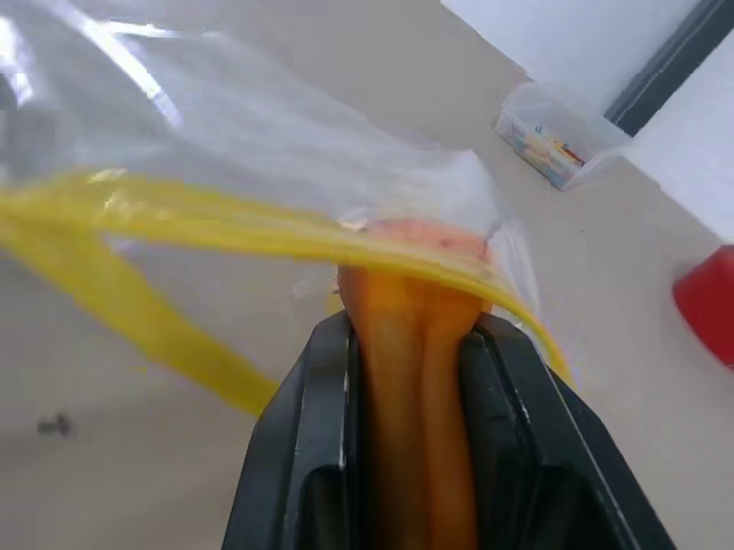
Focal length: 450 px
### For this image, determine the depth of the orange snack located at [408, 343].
7.2 centimeters.

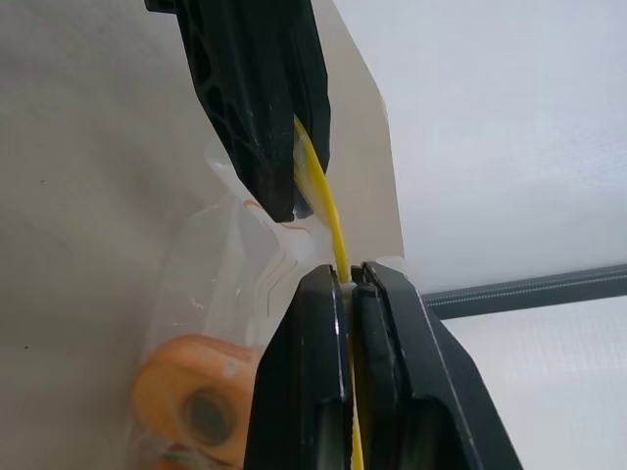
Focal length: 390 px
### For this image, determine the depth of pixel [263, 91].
9.3 centimeters.

